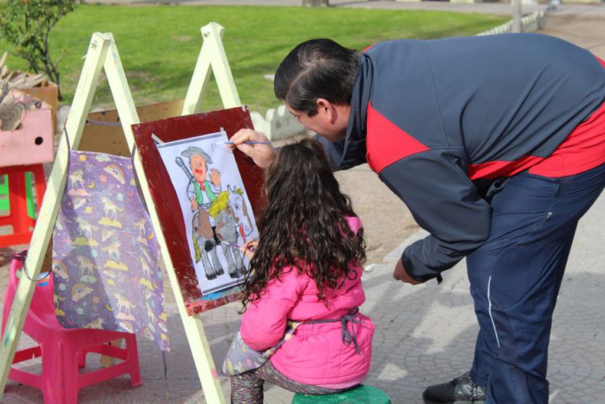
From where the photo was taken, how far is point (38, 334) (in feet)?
12.9

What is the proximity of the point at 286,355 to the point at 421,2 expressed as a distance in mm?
23026

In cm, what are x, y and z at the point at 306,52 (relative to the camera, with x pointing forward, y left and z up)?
(287, -1, 47)

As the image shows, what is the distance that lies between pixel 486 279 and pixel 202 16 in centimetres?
1703

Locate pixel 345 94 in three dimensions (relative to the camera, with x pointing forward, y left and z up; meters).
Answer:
(2.86, -0.13, 0.34)

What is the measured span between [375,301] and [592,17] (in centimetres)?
1847

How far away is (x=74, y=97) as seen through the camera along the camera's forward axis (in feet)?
11.6

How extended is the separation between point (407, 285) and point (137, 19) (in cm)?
1433

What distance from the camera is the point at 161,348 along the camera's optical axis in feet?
11.8

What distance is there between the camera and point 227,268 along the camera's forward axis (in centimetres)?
367

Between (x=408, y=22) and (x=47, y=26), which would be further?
(x=408, y=22)

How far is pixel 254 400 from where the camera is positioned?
3.43 m

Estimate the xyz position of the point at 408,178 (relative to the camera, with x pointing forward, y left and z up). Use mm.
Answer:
(2803, -328, 72)

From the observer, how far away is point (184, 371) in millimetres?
4367

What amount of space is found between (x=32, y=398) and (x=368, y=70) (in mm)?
2320

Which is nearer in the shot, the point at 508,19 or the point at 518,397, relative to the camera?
the point at 518,397

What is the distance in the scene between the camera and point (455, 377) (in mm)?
4254

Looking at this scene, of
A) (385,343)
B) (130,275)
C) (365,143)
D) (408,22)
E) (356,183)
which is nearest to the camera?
(365,143)

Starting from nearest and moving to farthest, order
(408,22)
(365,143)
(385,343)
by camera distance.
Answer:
(365,143)
(385,343)
(408,22)

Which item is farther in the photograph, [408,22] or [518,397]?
[408,22]

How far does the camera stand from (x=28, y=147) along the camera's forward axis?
5578mm

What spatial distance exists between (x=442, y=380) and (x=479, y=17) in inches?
688

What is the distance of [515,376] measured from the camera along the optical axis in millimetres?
3154
